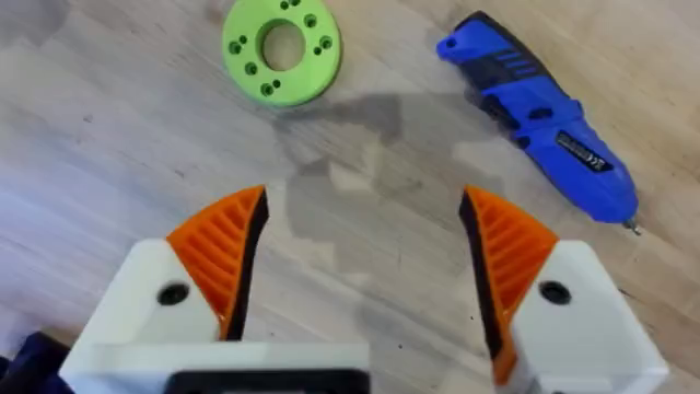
### whats closer to the camera the surface at (485,22) or the surface at (345,284)
(A) the surface at (345,284) (B) the surface at (485,22)
B

### How far apart, point to point, are the lime disc at (282,49) and the surface at (39,32)?
(A) 15.6 in (B) 31.7 in (C) 7.7 in (D) 64.5 in
C

### Is the surface at (302,280) more in the foreground than the screwdriver at (535,109)?
(A) Yes (B) No
B

### How far away from the viewer does the lime disc at (282,49) sit?
(A) 24.7 in (B) 3.3 in (C) 12.6 in (D) 6.5 in
C

### Tell me how far it is between the screwdriver at (535,109) and the surface at (345,284).
(A) 15.7 in (B) 8.4 in
B

### What is the depth value of the surface at (376,162)?
(A) 7.4 in (B) 4.0 in (C) 2.2 in (D) 13.5 in
D

### How far are the surface at (302,280) and the surface at (376,162) from each other?
(A) 4.9 in (B) 2.8 in
A

### The surface at (245,155) is how far from the surface at (485,22)?
(A) 8.5 in (B) 12.0 in (C) 16.9 in
A

